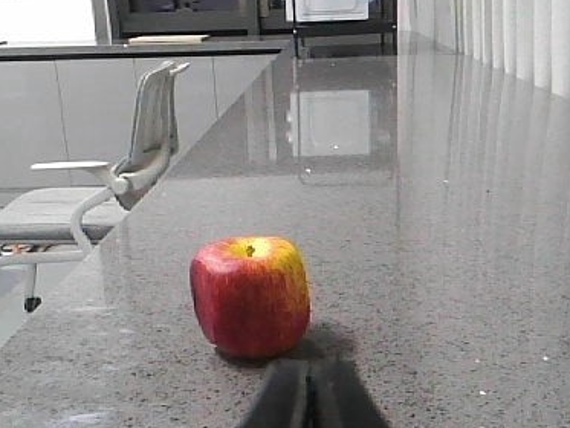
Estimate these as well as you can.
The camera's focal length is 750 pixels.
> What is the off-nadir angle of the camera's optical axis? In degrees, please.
75°.
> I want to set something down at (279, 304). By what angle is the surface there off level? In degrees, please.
86°.
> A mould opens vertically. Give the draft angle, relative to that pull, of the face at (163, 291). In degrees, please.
90°.
